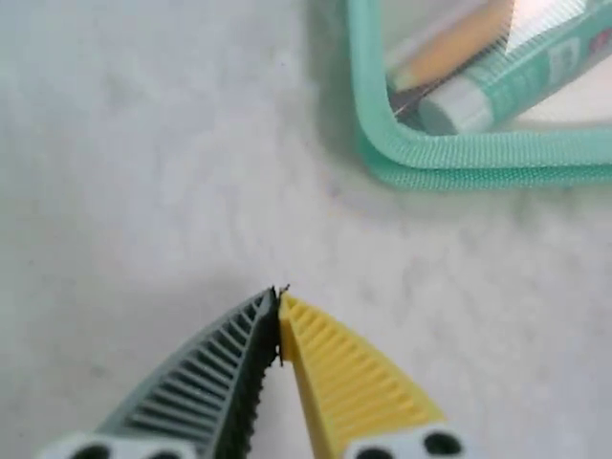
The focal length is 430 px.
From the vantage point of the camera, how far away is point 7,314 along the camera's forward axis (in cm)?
18.3
